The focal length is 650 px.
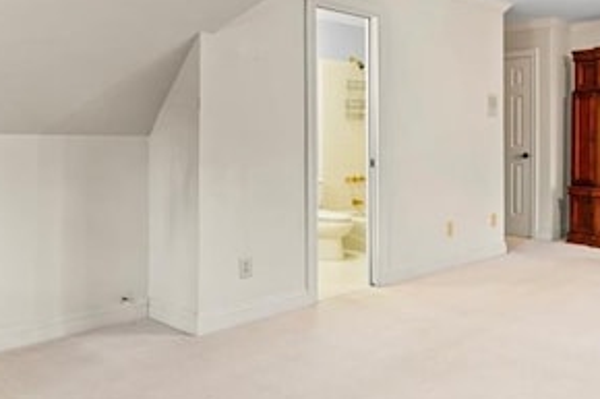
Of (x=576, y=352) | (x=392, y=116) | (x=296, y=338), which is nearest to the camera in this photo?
(x=576, y=352)

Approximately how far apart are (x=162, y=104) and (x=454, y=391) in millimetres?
2438

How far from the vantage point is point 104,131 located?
4100 millimetres

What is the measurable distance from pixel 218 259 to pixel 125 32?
1339mm

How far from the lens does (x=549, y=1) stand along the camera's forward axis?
18.0 ft

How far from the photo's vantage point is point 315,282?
4.41 metres

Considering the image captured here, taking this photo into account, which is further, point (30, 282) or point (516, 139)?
point (516, 139)

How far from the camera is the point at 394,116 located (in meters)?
4.88

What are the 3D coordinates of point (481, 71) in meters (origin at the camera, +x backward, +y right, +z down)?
(-5.55, 1.60, -1.14)

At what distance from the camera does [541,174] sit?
6557mm

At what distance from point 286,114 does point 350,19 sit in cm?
103

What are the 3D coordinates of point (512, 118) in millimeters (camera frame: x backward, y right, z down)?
(-6793, 2304, -876)

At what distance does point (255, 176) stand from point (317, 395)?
1.62 metres

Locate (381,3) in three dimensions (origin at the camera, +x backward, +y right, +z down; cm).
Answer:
(-471, 60, -145)

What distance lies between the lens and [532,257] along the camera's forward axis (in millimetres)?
5650

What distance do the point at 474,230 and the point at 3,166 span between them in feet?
11.6

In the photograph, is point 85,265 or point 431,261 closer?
point 85,265

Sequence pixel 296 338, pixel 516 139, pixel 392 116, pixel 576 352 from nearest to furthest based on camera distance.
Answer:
pixel 576 352 < pixel 296 338 < pixel 392 116 < pixel 516 139

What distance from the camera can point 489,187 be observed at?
18.7ft

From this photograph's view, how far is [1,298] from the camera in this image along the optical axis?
3.87m

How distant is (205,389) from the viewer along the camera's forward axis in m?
3.00

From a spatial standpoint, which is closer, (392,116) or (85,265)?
(85,265)

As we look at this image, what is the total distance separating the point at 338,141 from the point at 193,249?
10.9 feet
